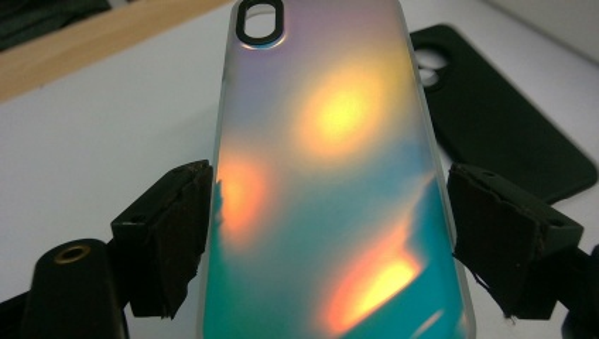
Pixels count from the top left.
Say the depth of the iridescent phone case at (x=332, y=175). Reply in plain English. -> Depth: 0.088 meters.
Depth-wise, point (x=24, y=38) or the black phone case at (x=496, y=119): which comes first? Reply in plain English. -> The black phone case at (x=496, y=119) is closest.
is point (x=27, y=54) more distant from the lens than point (x=311, y=157) -> Yes
Could you estimate how far point (x=113, y=31) is from the camera? Reply in plain English. -> The camera is 0.301 meters from point (x=113, y=31).
Could you check if point (x=264, y=216) is closer to the camera than 0.04 meters? -> No
Estimate the true distance between the black phone case at (x=496, y=119) and point (x=24, y=38). Reply in plain English. -> Straight line: 1.671 meters.
What distance separates point (x=305, y=301) from the camera? Reply in plain English. -> Somewhere near 0.077 meters.
